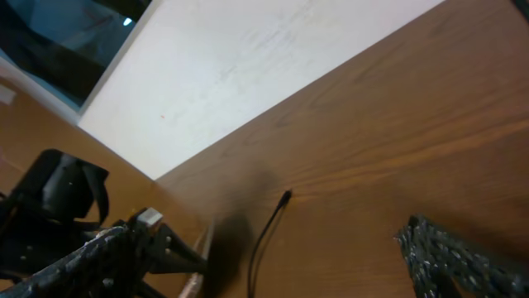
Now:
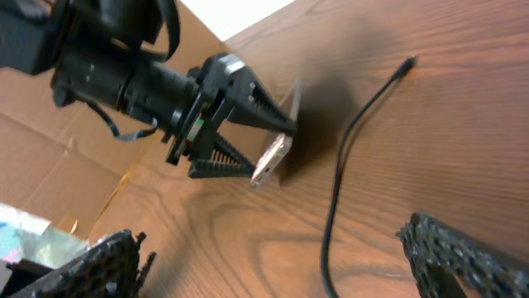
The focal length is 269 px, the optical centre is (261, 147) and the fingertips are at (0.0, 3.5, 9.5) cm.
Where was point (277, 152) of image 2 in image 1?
[191, 289]
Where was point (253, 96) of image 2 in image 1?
[169, 248]
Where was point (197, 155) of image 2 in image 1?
out of view
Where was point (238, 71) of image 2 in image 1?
[157, 227]
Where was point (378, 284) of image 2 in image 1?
out of view
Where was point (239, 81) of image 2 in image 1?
[158, 236]
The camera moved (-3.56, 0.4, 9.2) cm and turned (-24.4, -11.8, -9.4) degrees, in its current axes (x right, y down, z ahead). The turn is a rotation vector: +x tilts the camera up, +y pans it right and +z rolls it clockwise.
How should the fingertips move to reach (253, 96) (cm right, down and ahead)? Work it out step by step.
Match in image 1: (169, 248)
Lens distortion: small
With the camera's turn undone = (169, 248) rotated by (24.4, 11.8, 9.4) degrees = (227, 117)
Parallax in x = 227 - 253 = -26 px
Pixels from centre = 227 - 261 = -34 px
Depth = (focal length * move right - pixels from centre * move ahead) / parallax = (269 * (-3.56) - (-34) * 9.2) / (-26) = (-957.64 - (-312.8)) / (-26) = -644.84 / (-26) = 24.8 cm
Right of the camera = (x - centre x) * depth / focal length = (253 - 261) * 24.8 / 269 = -0.7 cm
Down from the camera = (y - centre y) * depth / focal length = (96 - 147) * 24.8 / 269 = -4.7 cm
Offset = (right, down, depth) - fingertips = (-0.7, -4.7, 24.8) - (0.0, 3.5, 9.5) = (-0.7, -8.2, 15.3) cm
If I closed now, would that point be between the fingertips? no
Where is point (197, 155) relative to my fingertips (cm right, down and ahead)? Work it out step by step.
Match in image 1: out of view, so can't triangulate
Depth: about 28.0 cm
Right of the camera = (x - centre x) * depth / focal length = (197 - 261) * 28.0 / 269 = -6.7 cm
Down from the camera = (y - centre y) * depth / focal length = (155 - 147) * 28.0 / 269 = 0.8 cm
Offset = (right, down, depth) - fingertips = (-6.7, 0.8, 28.0) - (0.0, 3.5, 9.5) = (-6.7, -2.7, 18.5) cm
If I closed now, would that point be between the fingertips? no
